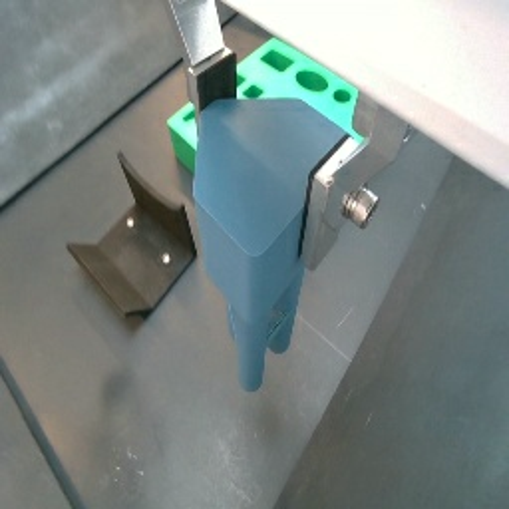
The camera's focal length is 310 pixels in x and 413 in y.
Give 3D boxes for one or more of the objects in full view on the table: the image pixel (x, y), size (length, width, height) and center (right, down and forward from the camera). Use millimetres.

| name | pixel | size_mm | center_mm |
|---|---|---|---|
| black curved bracket | [152, 245] | [119, 104, 58] | [-152, -9, 380] |

